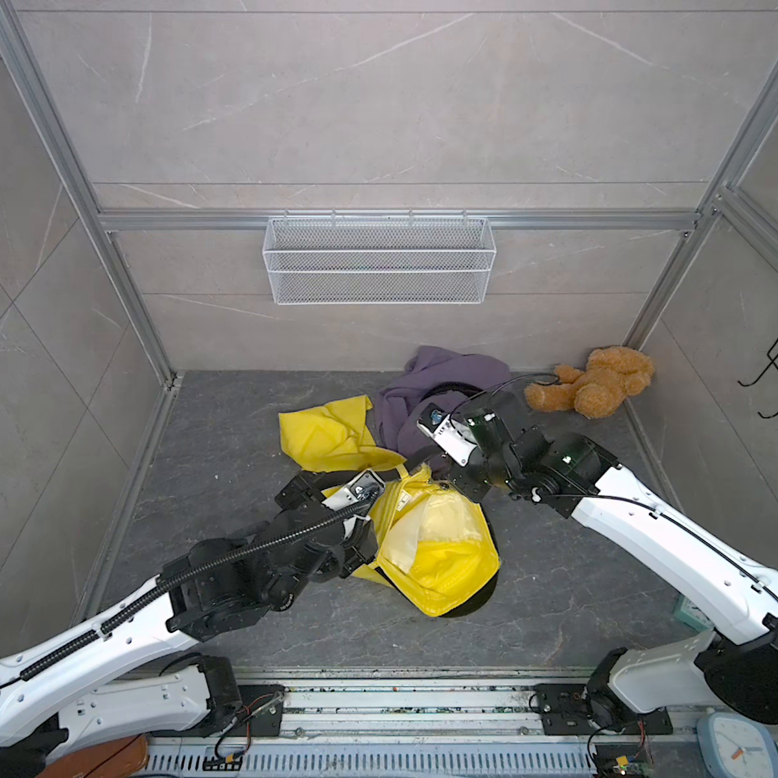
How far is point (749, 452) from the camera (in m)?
0.86
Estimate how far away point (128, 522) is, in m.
0.99
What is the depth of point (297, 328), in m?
1.17
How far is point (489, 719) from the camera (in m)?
0.75
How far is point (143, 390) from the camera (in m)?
1.18
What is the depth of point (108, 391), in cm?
100.4
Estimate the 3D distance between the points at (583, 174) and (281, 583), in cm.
89.1
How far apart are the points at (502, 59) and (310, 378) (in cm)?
76.0
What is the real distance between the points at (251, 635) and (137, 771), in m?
0.23
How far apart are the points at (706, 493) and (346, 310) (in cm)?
86.4
